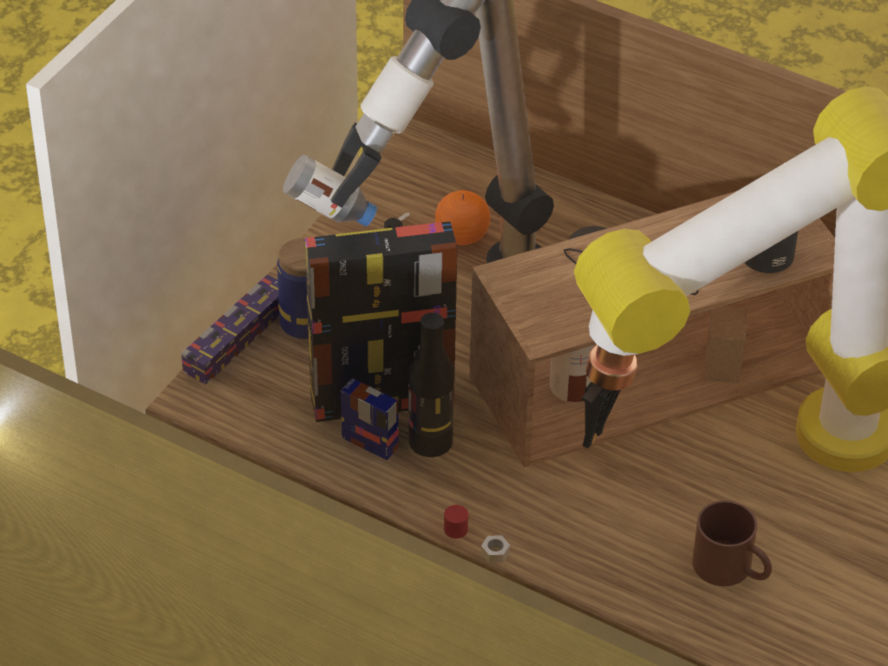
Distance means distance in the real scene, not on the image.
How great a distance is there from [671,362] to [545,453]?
0.25 meters

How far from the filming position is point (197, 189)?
3.64 metres

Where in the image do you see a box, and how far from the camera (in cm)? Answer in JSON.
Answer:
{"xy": [375, 307], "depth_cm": 336.2}

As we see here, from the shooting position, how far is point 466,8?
3.24m

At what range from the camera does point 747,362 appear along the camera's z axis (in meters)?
3.58

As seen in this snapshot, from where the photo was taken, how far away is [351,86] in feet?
13.03

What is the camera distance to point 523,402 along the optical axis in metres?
3.37

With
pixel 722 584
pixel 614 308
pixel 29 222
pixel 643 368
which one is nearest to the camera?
pixel 614 308

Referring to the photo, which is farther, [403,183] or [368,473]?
[403,183]

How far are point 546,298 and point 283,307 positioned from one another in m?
0.41

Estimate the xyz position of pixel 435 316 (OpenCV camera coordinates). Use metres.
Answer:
(-0.011, -0.021, 3.319)

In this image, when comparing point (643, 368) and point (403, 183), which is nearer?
point (643, 368)

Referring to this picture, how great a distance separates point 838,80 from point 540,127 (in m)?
1.75

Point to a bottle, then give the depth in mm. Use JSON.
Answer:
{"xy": [431, 392], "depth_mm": 3367}

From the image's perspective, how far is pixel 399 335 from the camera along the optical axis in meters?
3.41

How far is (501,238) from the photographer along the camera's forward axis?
11.950 feet

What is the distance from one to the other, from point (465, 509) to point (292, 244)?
0.46m

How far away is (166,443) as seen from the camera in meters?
2.82

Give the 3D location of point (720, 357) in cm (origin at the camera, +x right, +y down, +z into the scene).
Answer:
(37.7, 3.4, 351.6)
